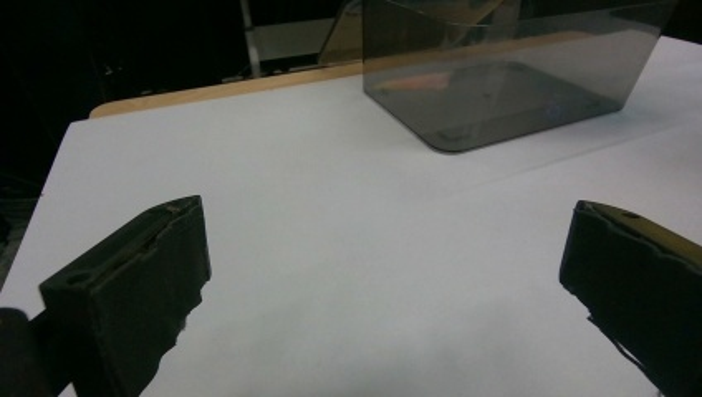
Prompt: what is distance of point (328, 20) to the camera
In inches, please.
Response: 66.6 in

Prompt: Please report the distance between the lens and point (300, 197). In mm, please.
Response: 255 mm

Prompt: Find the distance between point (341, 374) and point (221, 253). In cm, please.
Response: 10.3 cm

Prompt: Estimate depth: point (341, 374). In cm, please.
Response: 15.7 cm

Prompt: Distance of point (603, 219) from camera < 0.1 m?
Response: yes

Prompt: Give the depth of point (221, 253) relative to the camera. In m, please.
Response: 0.215 m

